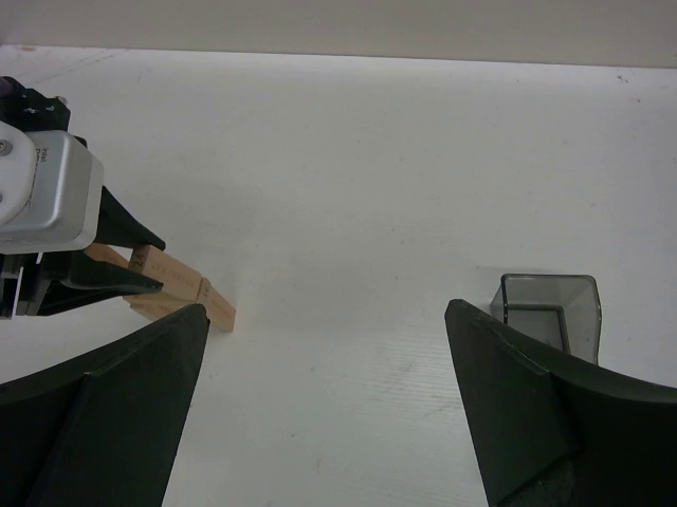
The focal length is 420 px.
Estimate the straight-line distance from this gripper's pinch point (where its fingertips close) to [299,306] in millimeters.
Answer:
301

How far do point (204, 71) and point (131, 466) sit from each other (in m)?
0.647

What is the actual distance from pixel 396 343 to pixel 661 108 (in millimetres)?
448

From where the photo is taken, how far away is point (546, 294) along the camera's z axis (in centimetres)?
39.2

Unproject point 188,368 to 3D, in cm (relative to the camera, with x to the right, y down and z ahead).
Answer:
(-4.7, 3.5, 13.0)

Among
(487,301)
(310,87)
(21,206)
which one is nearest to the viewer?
(21,206)

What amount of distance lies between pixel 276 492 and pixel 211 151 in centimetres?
41.5

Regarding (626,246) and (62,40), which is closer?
(626,246)

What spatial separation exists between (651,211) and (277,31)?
1.738 feet

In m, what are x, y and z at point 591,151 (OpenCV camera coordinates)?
(0.301, -0.126, 0.495)

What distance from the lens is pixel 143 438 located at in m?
0.101

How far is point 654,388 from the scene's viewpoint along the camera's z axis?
0.071m

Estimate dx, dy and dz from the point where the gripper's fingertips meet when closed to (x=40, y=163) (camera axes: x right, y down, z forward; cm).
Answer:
(-10.4, -5.3, 0.2)

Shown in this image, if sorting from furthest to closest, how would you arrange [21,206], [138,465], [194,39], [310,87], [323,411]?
[194,39]
[310,87]
[323,411]
[21,206]
[138,465]

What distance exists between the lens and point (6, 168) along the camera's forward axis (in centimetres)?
14.3

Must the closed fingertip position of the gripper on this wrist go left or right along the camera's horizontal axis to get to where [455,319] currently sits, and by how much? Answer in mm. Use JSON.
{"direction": "right", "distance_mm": 43}

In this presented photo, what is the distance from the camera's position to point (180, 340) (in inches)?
4.89

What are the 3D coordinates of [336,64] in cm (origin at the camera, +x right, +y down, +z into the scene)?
(-0.5, -27.9, 60.5)

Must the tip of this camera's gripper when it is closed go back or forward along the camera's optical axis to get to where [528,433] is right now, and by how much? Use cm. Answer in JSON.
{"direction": "back", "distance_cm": 6.5}

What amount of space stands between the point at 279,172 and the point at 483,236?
259 mm

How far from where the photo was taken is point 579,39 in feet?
1.722

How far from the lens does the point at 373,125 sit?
0.548 m

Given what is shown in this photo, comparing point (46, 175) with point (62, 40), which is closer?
point (46, 175)

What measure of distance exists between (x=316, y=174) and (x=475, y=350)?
430mm

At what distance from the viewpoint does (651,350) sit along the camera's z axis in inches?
15.36

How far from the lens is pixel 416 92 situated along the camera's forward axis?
1.856 feet
